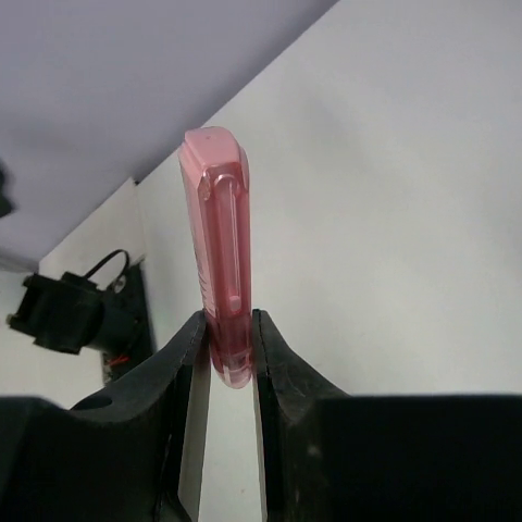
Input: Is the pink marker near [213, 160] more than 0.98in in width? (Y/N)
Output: N.
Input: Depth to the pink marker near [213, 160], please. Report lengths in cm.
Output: Approximately 9.5cm.
